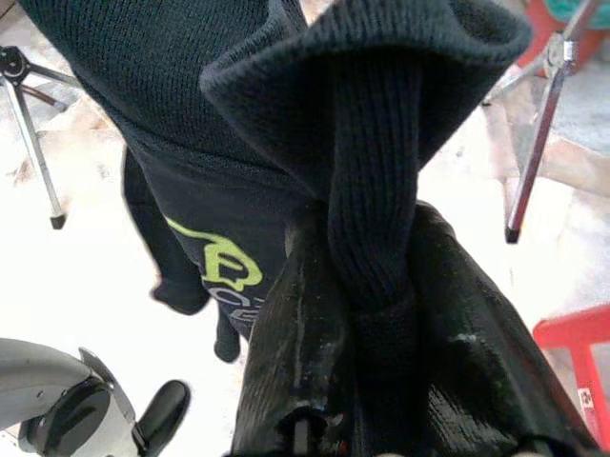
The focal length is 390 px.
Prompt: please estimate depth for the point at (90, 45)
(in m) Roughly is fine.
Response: 0.10 metres

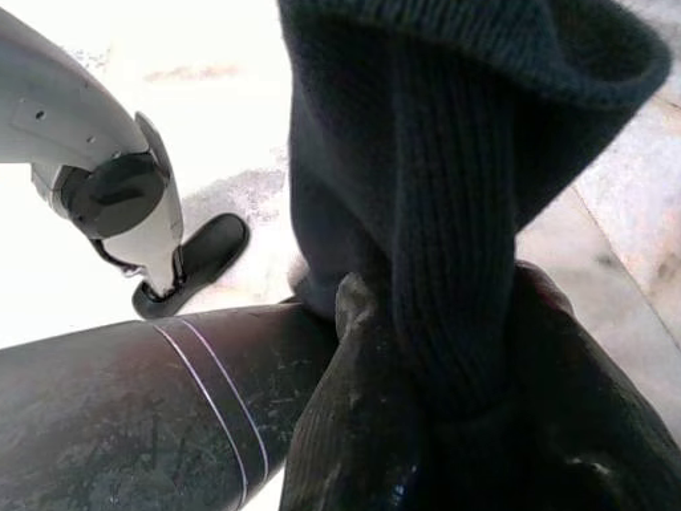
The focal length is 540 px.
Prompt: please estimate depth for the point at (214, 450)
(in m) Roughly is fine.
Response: 0.17 metres

